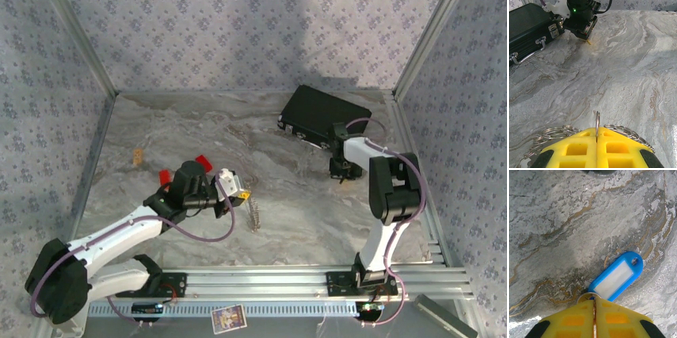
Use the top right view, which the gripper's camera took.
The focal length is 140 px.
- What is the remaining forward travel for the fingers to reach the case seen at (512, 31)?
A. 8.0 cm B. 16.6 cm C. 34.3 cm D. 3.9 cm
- C. 34.3 cm
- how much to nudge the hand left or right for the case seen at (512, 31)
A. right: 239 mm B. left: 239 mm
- B. left: 239 mm
